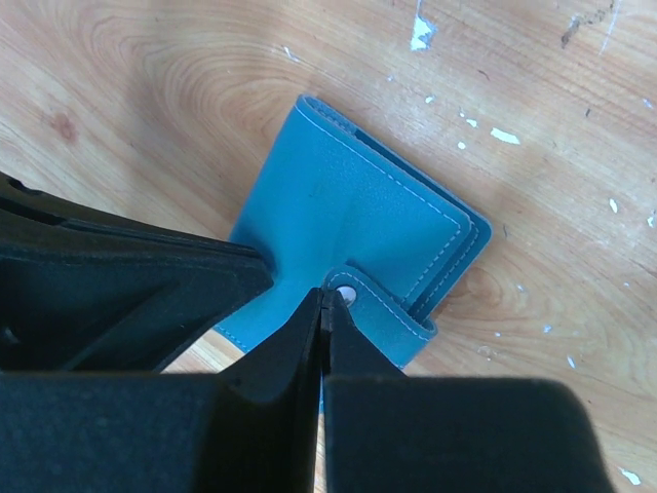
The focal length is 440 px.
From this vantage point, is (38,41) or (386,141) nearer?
(386,141)

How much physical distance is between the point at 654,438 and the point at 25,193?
212 millimetres

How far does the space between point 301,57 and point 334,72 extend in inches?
0.54

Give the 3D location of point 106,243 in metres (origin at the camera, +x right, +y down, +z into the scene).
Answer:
(-0.065, -0.001, 0.130)

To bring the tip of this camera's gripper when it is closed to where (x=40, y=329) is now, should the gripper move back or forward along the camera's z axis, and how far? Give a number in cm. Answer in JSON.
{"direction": "back", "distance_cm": 2.2}

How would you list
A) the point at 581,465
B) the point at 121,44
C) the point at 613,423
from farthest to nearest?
the point at 121,44, the point at 613,423, the point at 581,465

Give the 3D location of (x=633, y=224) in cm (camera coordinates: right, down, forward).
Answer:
(9.1, -0.7, 12.7)

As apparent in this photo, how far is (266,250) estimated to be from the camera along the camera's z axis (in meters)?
0.171

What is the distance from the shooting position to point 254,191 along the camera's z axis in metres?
0.165

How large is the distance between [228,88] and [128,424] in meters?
0.159

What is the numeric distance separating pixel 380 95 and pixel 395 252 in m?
0.053

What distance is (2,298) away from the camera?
11.7 centimetres

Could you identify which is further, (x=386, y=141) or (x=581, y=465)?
(x=386, y=141)

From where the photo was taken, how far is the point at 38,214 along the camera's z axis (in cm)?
12.5

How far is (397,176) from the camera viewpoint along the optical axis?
140mm

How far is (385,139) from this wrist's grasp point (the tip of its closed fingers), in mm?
59

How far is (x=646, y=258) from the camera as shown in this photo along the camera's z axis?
5.05 inches

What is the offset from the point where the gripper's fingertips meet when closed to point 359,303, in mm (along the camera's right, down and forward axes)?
(12, 1, 6)

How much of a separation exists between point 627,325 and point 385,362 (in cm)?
9.7

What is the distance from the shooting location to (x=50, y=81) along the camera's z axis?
0.686ft

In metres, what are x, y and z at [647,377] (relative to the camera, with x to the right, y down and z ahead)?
(0.103, 0.042, 0.137)

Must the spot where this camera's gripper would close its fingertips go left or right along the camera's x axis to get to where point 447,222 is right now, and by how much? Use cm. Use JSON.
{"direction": "right", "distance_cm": 3.8}

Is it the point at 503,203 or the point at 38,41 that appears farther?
the point at 38,41

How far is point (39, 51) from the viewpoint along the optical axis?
0.207 m

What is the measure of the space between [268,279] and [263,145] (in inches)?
2.04

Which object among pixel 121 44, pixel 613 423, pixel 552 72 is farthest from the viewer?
pixel 121 44

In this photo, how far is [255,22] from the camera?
0.159m
